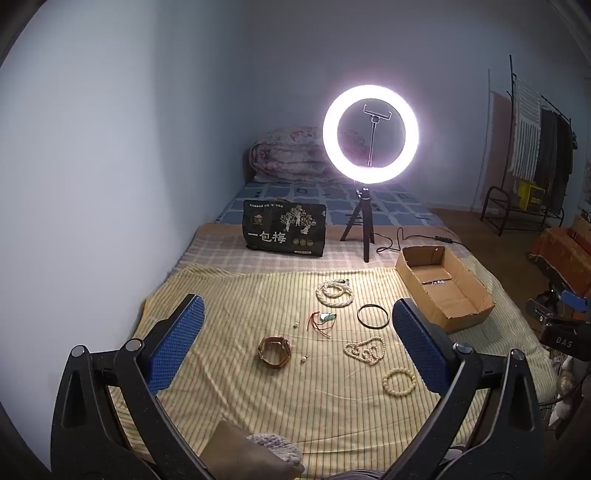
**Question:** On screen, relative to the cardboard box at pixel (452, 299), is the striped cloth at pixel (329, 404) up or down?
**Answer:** Down

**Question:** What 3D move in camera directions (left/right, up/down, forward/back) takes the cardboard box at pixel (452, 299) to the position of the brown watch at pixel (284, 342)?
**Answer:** Left by 41.0 cm, then down by 3.0 cm, then back by 8.0 cm

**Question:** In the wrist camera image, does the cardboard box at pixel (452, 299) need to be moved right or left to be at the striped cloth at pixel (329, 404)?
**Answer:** Left

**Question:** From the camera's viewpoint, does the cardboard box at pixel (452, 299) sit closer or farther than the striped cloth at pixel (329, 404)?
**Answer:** Farther

